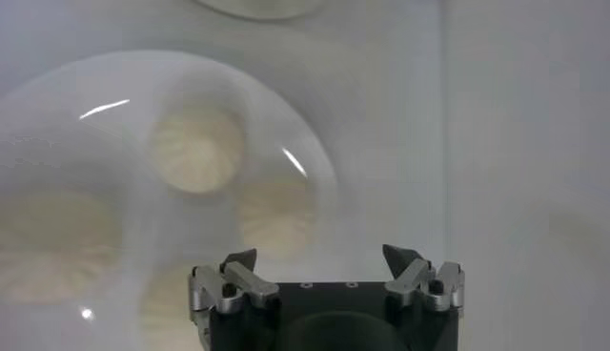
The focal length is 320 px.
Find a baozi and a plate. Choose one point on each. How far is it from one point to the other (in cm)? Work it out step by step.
Baozi: at (198, 150), depth ≈ 28.5 cm
Plate: at (57, 96), depth ≈ 22.8 cm
Difference in the image plane ≈ 9.2 cm
Depth difference = 28.5 − 22.8 = 5.7 cm
Distance = √(difference in the image plane² + depth difference²) = √(9.2² + 5.7²) = 10.8 cm
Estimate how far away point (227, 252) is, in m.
0.290
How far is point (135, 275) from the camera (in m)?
0.257
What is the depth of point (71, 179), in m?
0.240
